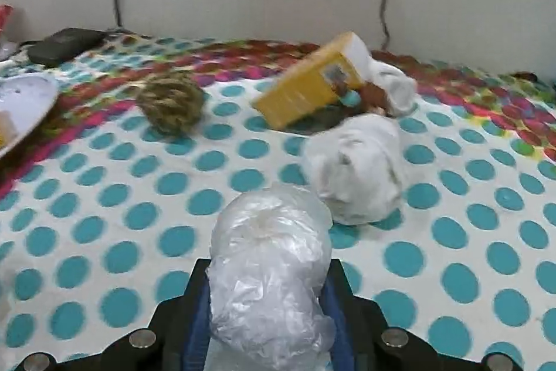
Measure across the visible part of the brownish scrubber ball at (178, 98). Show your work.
Physical size: about 5.0 cm
Endpoints: (147, 120), (199, 85)
Size in the image = sqrt((199 - 147)^2 + (120 - 85)^2) = 63 px
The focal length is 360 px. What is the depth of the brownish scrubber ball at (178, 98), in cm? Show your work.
Depth = focal length * physical size / size in the image = 360 * 5.0 / 63 = 28.6 cm
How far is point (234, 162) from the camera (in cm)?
26.0
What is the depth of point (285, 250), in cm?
10.7
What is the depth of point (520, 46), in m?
0.343
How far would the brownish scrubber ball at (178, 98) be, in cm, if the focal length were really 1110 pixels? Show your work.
Depth = focal length * physical size / size in the image = 1110 * 5.0 / 63 = 88.1 cm
